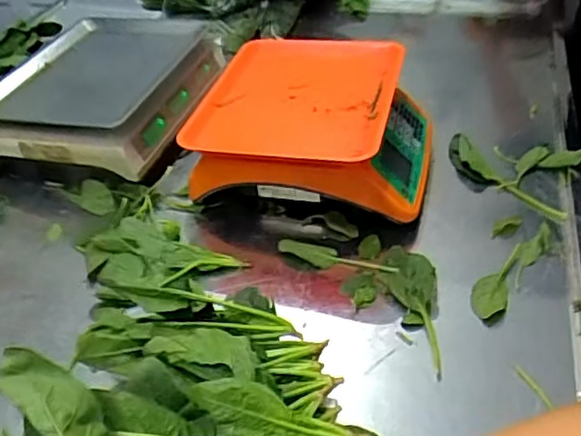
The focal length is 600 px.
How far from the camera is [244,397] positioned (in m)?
0.474

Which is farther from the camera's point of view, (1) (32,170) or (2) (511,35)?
(2) (511,35)

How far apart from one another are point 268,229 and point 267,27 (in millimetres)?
494

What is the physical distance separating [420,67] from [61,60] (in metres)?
0.653

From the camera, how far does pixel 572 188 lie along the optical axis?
74.2cm

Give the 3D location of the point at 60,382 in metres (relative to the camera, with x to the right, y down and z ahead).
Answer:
(-0.159, 0.114, 0.419)

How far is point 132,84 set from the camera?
0.953 m

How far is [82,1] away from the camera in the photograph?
1.269 meters

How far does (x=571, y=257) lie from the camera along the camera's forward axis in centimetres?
66.9

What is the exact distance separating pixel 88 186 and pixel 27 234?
0.333ft

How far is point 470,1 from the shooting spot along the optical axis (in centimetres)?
119.3

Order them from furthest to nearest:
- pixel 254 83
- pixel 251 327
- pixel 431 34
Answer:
pixel 431 34, pixel 254 83, pixel 251 327

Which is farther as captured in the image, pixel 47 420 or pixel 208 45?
pixel 208 45

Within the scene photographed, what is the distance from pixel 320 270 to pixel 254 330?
0.141m

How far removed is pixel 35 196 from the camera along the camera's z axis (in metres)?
0.842

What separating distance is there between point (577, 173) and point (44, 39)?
2.678 ft

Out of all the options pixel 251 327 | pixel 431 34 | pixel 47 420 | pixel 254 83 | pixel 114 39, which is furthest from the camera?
pixel 431 34

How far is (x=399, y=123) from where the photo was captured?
2.561 feet

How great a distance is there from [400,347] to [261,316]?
0.471 ft

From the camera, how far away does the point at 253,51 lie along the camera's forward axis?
0.838 meters

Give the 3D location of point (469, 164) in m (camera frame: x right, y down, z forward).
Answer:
(0.235, -0.070, 0.795)

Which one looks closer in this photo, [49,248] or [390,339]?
[390,339]

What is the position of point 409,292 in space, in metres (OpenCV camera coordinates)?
(0.128, 0.080, 0.651)
